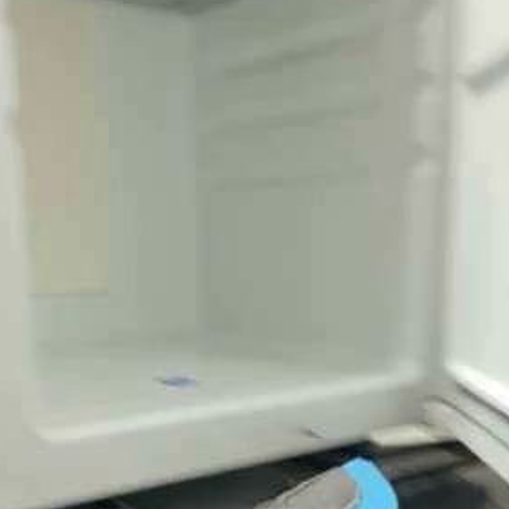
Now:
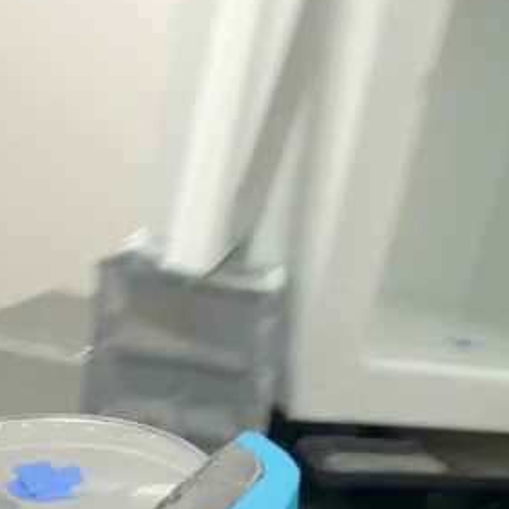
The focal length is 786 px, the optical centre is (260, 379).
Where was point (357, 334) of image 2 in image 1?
[24, 410]
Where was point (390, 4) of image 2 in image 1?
out of view
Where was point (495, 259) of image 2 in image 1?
[210, 284]
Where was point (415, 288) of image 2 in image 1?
[140, 331]
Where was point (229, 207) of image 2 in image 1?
out of view
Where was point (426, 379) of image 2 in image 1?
[124, 437]
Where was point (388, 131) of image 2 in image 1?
out of view
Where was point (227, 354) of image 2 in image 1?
out of view
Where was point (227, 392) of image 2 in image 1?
out of view
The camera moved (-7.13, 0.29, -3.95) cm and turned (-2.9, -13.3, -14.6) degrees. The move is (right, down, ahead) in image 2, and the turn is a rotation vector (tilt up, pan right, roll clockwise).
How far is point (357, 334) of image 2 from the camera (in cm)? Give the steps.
Same point in image 1: (24, 410)
Lens distortion: small
Corrected for the turn = (24, 410) rotated by (2.9, 13.3, 14.6) degrees = (216, 335)
Shift in x = 216 − 357 = -141 px
Pixels from centre = 216 − 260 = -44 px
Depth = (focal length × move right − pixels from centre × move ahead) ÷ shift = (786 × (-7.13) − (-44) × (-3.95)) ÷ (-141) = (-5604.18 − 173.8) ÷ (-141) = -5777.98 ÷ (-141) = 41.0 cm
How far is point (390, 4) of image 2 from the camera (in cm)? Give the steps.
Same point in image 1: out of view, so can't triangulate
Depth ≈ 36.5 cm
